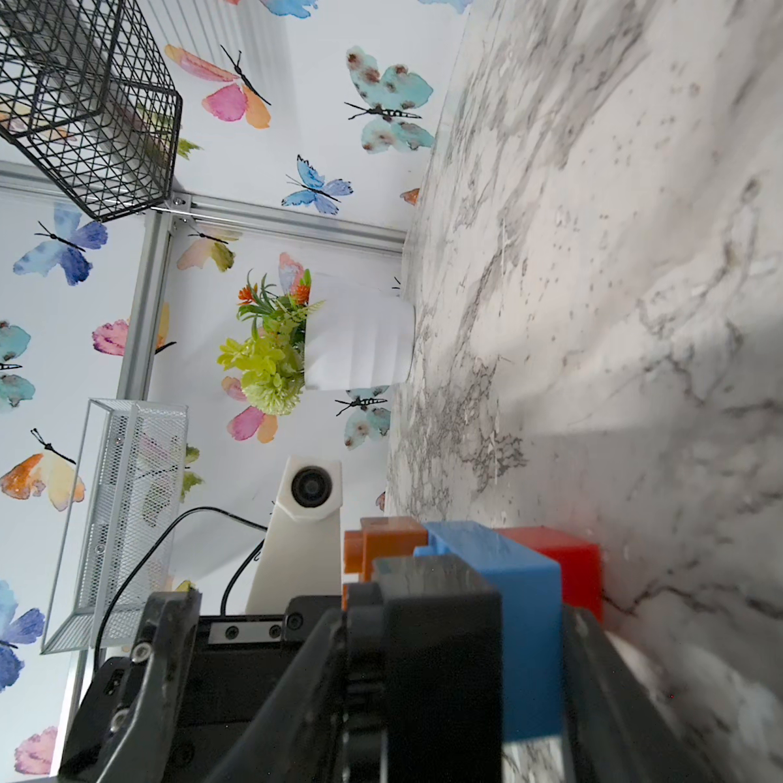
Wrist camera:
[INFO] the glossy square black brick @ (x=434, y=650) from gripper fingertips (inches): 1.2
